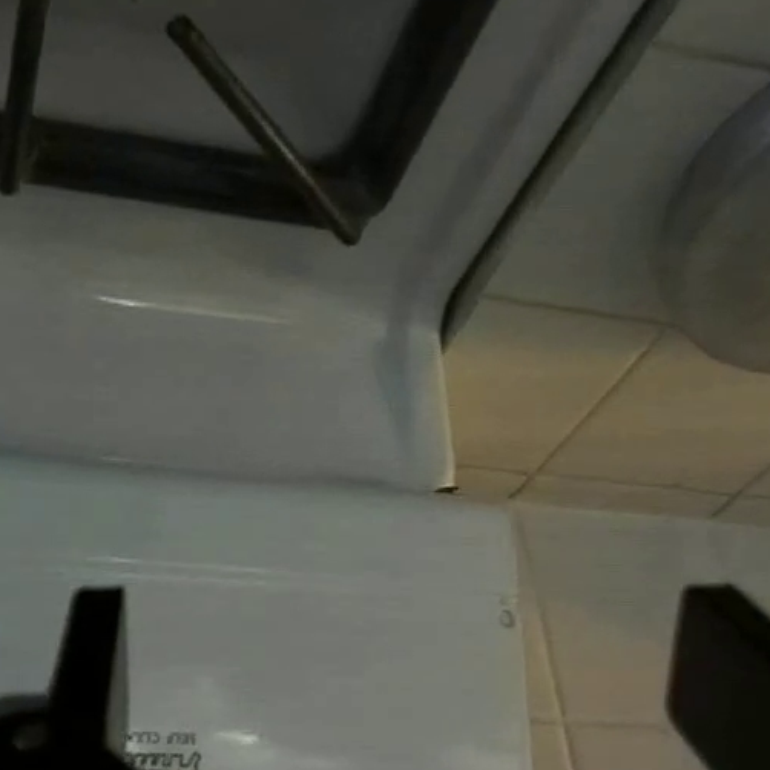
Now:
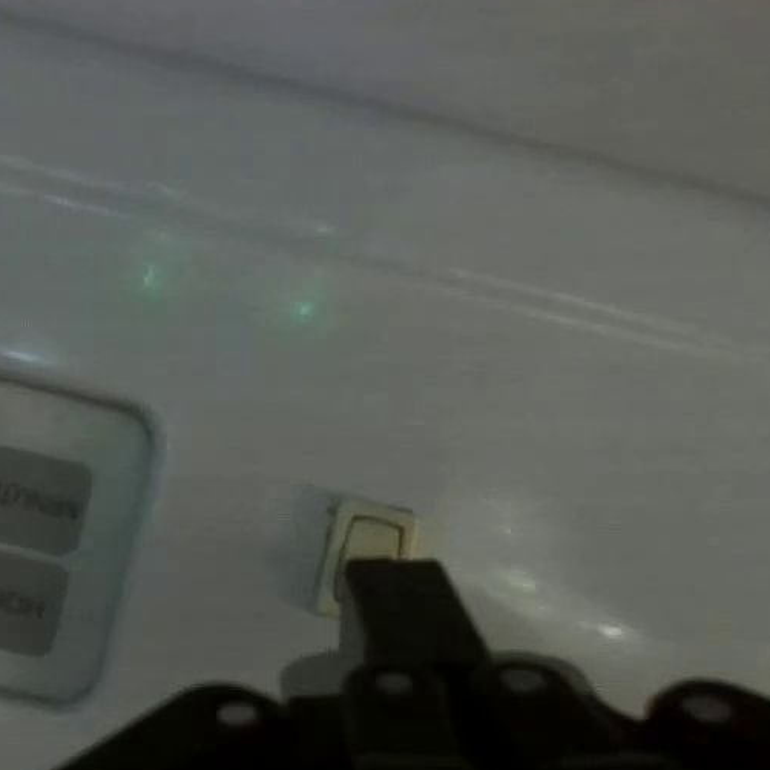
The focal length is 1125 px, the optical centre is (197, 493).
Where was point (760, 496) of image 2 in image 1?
out of view
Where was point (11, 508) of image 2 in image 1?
out of view
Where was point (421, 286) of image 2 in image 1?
out of view
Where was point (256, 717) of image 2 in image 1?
on the gripper
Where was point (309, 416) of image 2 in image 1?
out of view
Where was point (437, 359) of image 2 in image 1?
out of view
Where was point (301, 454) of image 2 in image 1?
out of view
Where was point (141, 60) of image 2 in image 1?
out of view
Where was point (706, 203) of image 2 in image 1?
out of view
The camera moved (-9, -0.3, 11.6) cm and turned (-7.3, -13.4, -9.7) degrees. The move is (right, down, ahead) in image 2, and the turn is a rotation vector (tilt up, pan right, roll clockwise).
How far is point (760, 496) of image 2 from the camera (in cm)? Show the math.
Same point in image 1: out of view, so can't triangulate
Depth by eye: about 20.1 cm
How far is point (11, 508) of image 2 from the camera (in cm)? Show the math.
Same point in image 1: out of view, so can't triangulate
Depth by eye: about 19.8 cm
